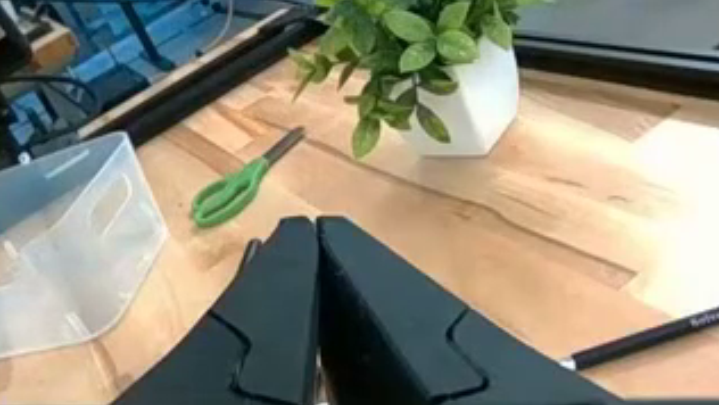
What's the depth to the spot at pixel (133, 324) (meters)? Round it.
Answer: 0.46 m.
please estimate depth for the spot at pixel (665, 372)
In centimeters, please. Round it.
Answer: 30 cm.
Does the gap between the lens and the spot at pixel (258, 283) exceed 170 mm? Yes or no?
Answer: No.
